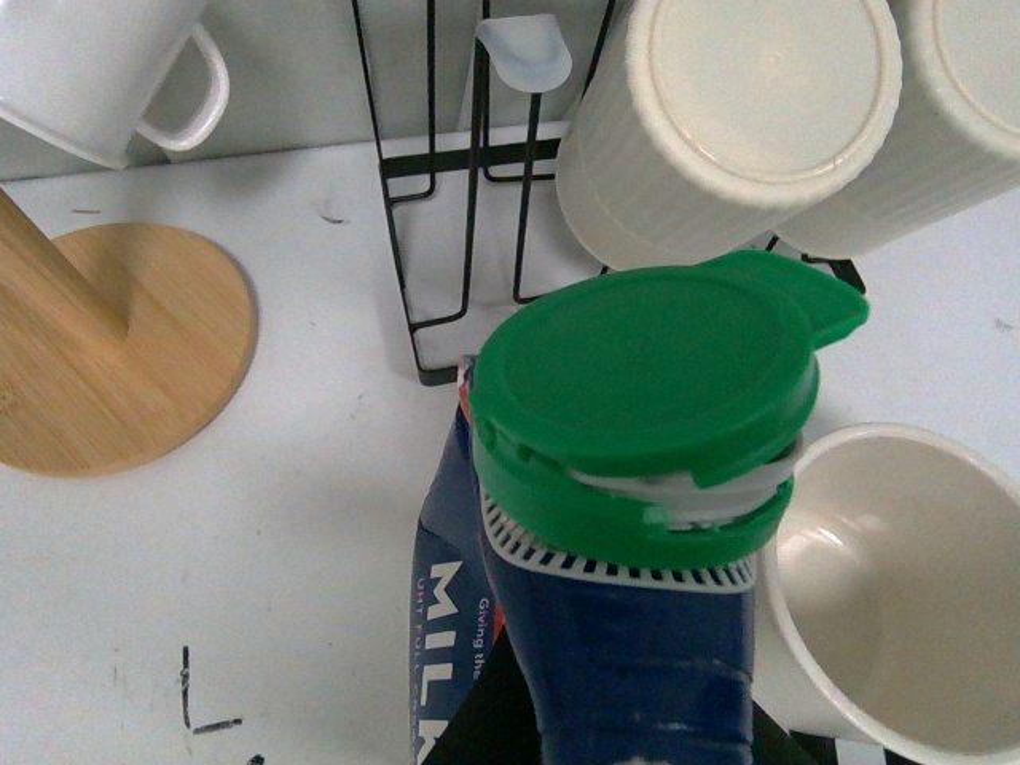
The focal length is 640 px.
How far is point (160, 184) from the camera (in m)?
0.328
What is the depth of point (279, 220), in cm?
32.4
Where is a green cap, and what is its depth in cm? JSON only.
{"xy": [674, 367], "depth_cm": 6.5}
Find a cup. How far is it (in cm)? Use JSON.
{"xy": [886, 612], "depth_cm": 24.4}
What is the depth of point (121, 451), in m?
0.254
